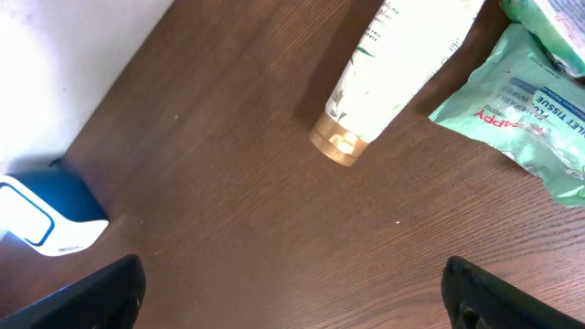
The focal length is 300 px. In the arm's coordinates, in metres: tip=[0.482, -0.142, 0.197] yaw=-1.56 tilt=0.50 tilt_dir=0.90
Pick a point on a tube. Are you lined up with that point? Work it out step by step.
Tube: at (413, 37)
Where the gripper would land: (374, 177)
Error right in the image ≈ 0.029 m
Error up in the image ≈ 0.110 m
Image right, in the arm's axes = (cos(yaw), sin(yaw)) = (cos(-1.56), sin(-1.56)) = (0.011, -1.000)
Image up, in the arm's axes = (-sin(yaw), cos(yaw)) = (1.000, 0.011)
Move = error right × image right + error up × image up = 0.029 × (0.011, -1.000) + 0.110 × (1.000, 0.011) = (0.110, -0.028) m
New position = tip + move = (0.482, -0.142) + (0.110, -0.028) = (0.592, -0.170) m
Length of the move = √(0.110² + (-0.028)²) = 0.114 m
Lined up (within 0.02 m)? 0.114 ≥ 0.02, so no
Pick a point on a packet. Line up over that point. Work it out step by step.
Packet: at (515, 109)
Where the gripper would land: (374, 177)
Error right in the image ≈ 0.094 m
Error up in the image ≈ 0.059 m
Image right, in the arm's axes = (cos(yaw), sin(yaw)) = (cos(-1.56), sin(-1.56)) = (0.011, -1.000)
Image up, in the arm's axes = (-sin(yaw), cos(yaw)) = (1.000, 0.011)
Move = error right × image right + error up × image up = 0.094 × (0.011, -1.000) + 0.059 × (1.000, 0.011) = (0.060, -0.093) m
New position = tip + move = (0.482, -0.142) + (0.060, -0.093) = (0.542, -0.235) m
Length of the move = √(0.060² + (-0.093)²) = 0.111 m
Already lined up (within 0.02 m)? 0.111 ≥ 0.02, so no
